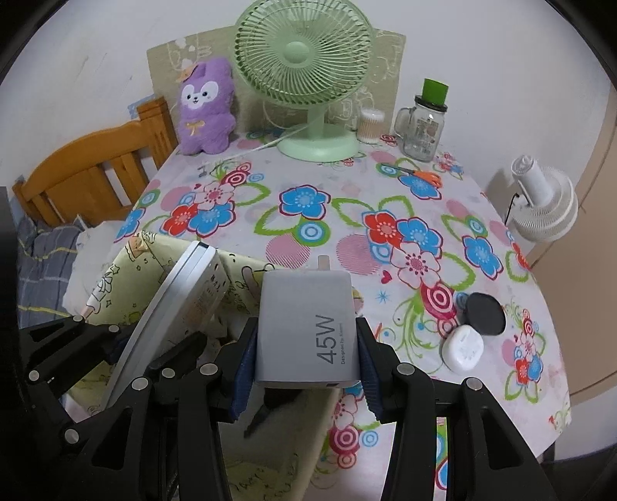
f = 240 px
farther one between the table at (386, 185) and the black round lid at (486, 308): table
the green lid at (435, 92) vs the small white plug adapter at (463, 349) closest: small white plug adapter
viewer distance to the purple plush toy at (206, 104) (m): 0.373
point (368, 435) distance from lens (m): 0.169
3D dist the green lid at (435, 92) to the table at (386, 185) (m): 0.240
